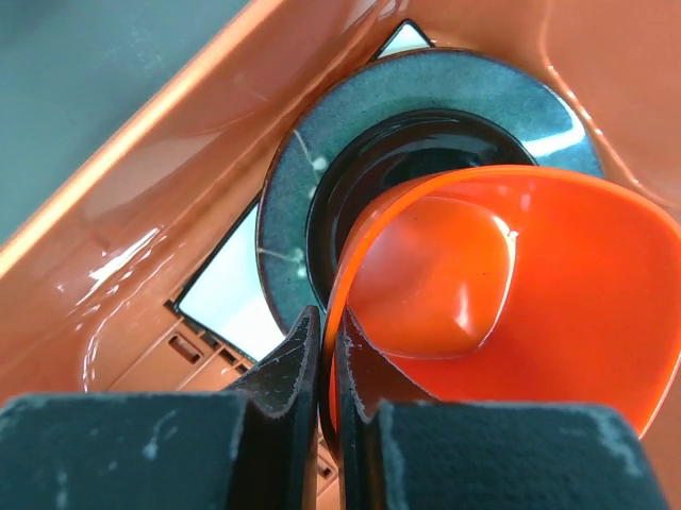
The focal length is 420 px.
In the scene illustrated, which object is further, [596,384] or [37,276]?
[596,384]

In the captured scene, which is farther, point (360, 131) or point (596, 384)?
point (360, 131)

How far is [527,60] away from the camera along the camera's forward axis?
234 mm

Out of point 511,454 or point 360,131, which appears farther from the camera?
point 360,131

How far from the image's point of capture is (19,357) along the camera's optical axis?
19.0 cm

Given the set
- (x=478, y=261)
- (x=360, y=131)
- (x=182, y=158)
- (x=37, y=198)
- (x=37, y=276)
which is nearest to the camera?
(x=37, y=276)

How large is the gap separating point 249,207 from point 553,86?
188mm

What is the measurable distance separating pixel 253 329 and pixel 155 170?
0.13 m

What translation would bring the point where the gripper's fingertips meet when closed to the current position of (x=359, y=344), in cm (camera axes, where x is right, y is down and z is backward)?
(0.8, 0.2, 4.4)

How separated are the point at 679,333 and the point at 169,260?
9.93 inches

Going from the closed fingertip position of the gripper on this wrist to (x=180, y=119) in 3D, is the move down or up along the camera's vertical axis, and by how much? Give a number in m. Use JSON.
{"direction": "up", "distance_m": 0.063}

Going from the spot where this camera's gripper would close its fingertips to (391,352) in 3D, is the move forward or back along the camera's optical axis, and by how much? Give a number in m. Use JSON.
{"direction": "forward", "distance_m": 0.060}

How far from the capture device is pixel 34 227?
116mm

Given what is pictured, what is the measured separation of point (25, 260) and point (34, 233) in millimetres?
11

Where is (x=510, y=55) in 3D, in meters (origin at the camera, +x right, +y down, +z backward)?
(0.097, -0.117, -0.237)

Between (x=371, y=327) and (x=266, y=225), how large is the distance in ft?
0.27

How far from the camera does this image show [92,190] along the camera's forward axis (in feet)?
0.39

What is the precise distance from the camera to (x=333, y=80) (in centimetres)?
22.6

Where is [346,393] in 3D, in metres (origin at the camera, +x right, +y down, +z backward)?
(0.001, 0.025, -0.077)

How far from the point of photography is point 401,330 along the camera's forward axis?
0.21m

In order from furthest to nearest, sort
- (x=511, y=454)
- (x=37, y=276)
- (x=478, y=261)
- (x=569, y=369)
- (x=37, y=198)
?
1. (x=37, y=198)
2. (x=478, y=261)
3. (x=569, y=369)
4. (x=37, y=276)
5. (x=511, y=454)

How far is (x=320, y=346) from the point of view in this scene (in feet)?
0.36

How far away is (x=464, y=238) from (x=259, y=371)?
0.14 metres

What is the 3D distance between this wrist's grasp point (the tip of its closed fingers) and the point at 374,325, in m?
0.06

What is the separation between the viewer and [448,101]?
0.23 m

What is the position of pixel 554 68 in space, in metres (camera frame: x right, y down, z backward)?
(0.119, -0.106, -0.229)

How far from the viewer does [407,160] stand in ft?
0.77
